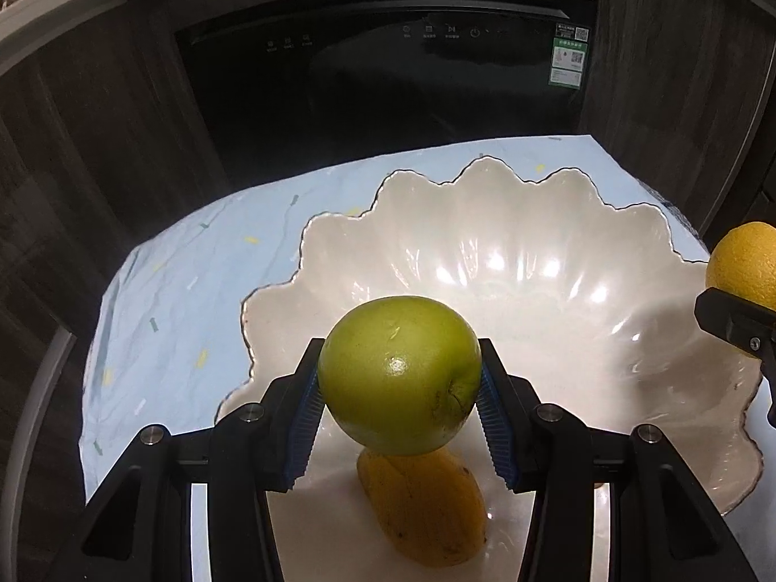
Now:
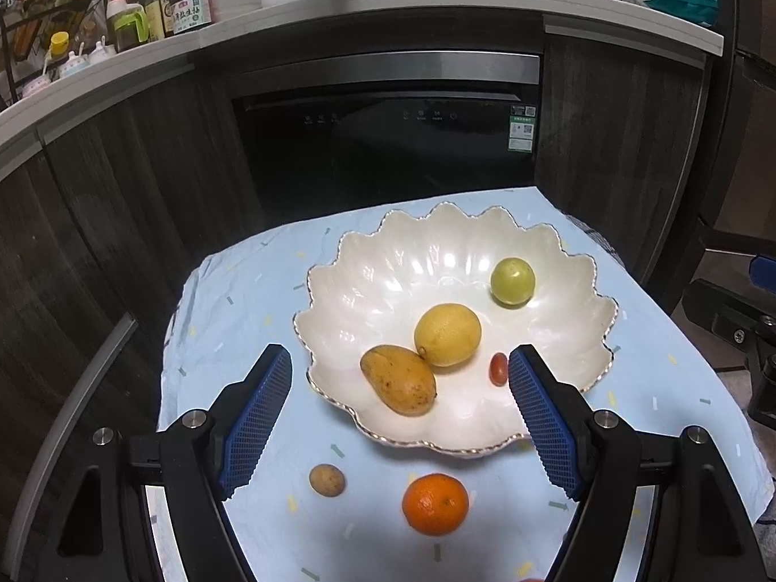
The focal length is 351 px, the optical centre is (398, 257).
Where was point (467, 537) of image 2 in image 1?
out of view
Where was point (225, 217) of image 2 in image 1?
[178, 181]
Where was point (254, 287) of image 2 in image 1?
[185, 301]
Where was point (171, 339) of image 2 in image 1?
[86, 385]
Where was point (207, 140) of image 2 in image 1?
[147, 88]
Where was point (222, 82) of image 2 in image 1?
[164, 13]
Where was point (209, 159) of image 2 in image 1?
[150, 111]
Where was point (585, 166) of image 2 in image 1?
[643, 113]
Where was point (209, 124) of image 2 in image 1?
[149, 67]
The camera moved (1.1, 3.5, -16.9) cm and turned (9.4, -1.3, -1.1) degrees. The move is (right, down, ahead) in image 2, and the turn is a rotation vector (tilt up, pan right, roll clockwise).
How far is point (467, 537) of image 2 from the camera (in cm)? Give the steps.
Match in image 1: out of view, so can't triangulate
Depth ~ 18.9 cm
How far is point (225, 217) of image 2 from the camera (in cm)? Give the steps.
Match in image 1: (178, 181)
Lens distortion: too large to triangulate
Depth ~ 71.0 cm
